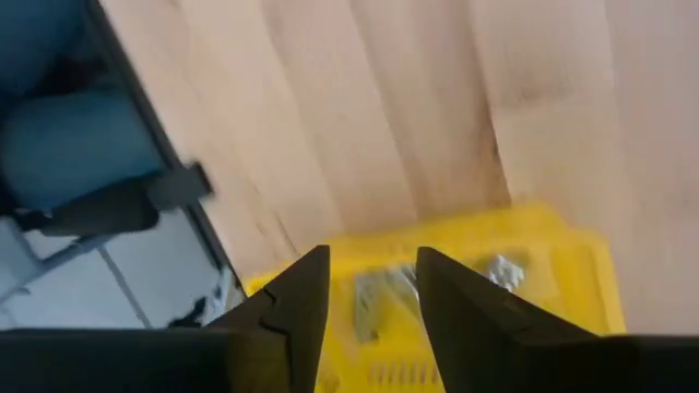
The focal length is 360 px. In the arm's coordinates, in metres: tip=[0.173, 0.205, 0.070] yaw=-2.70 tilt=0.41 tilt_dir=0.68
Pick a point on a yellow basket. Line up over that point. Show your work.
Yellow basket: at (513, 229)
Spot straight below the gripper: (430, 170)
Error right in the image ≈ 0.040 m
Error up in the image ≈ -0.010 m
Image right, in the arm's axes = (cos(yaw), sin(yaw)) = (cos(-2.70), sin(-2.70)) = (-0.904, -0.427)
Image up, in the arm's axes = (-sin(yaw), cos(yaw)) = (0.427, -0.904)
Move = error right * image right + error up * image up = 0.040 * (-0.904, -0.427) + (-0.010) * (0.427, -0.904) = (-0.040, -0.008) m
Target = tip + move = (0.173, 0.205) + (-0.040, -0.008) = (0.133, 0.197) m
Distance to move = sqrt((-0.040)^2 + (-0.008)^2) = 0.041 m
Lined up before the move (within 0.02 m)? 0.041 >= 0.02, so no
